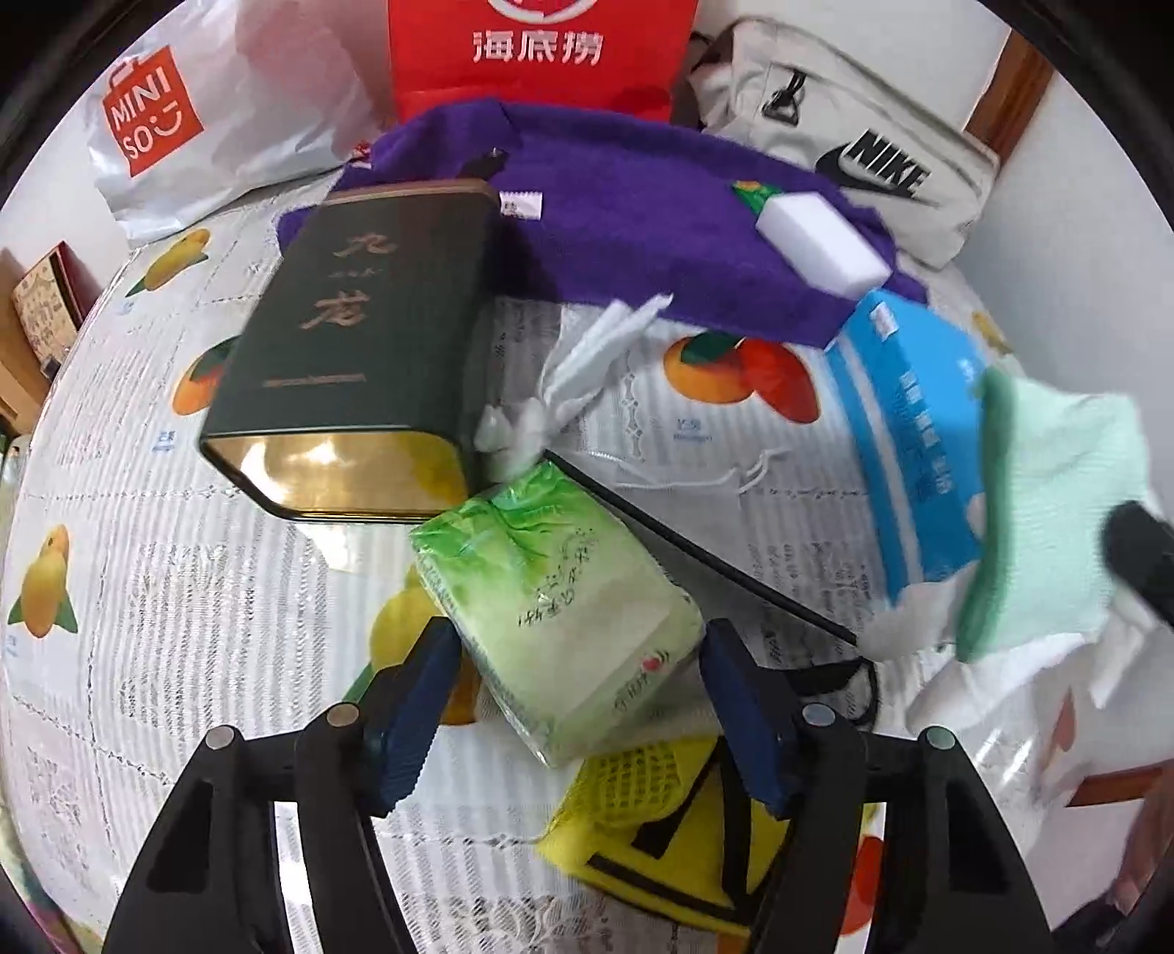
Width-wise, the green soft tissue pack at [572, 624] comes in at 2.0 inches.
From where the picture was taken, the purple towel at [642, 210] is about 9.3 inches away.
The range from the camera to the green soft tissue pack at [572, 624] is 4.0 inches.
